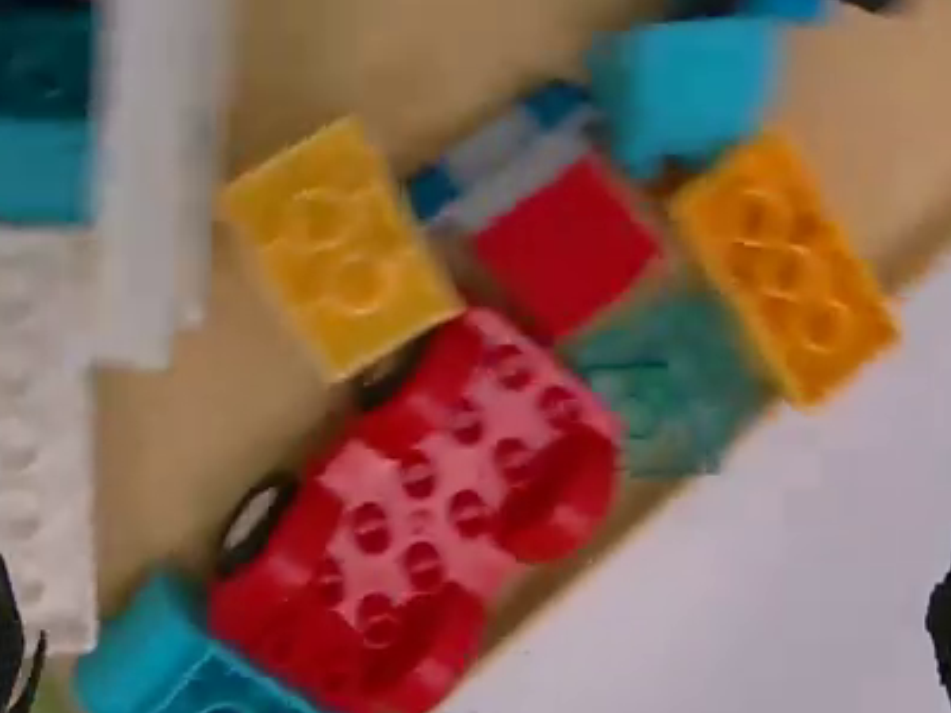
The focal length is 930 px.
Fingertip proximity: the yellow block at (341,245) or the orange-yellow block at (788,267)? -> The yellow block is nearer.
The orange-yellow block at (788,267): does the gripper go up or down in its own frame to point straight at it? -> You'd move down.
